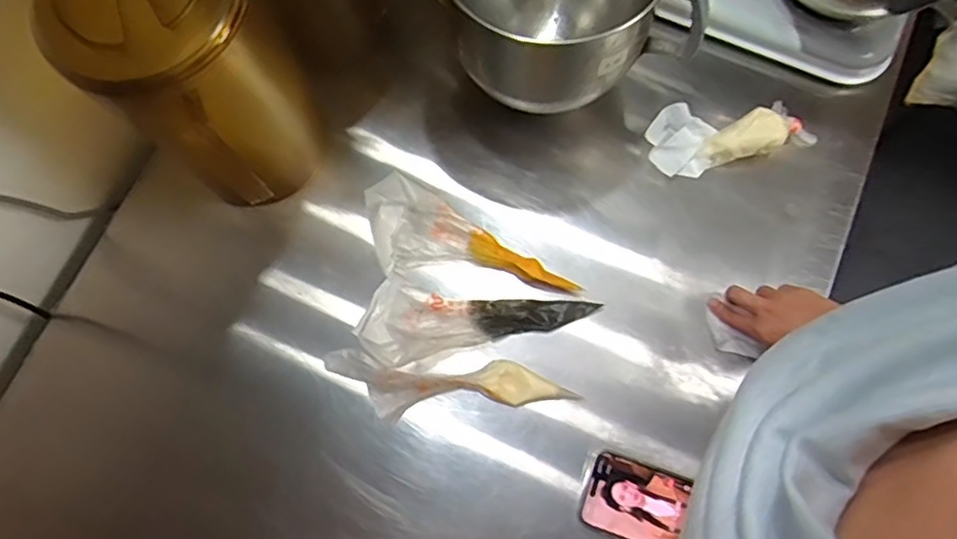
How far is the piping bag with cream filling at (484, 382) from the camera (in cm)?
66.5
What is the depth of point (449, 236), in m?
0.675
